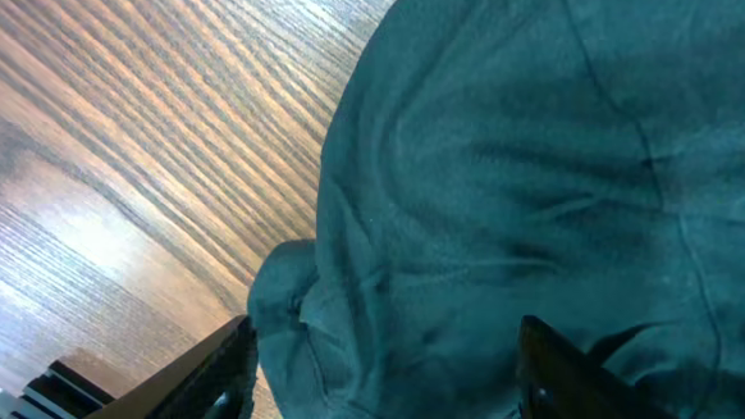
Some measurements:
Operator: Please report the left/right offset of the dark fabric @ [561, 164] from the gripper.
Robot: Right 6.5 cm.
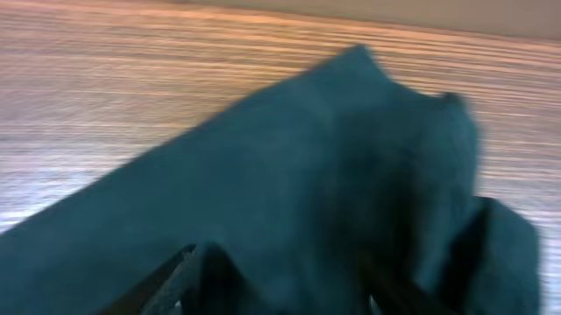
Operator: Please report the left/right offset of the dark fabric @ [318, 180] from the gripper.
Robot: Right 1.7 cm.
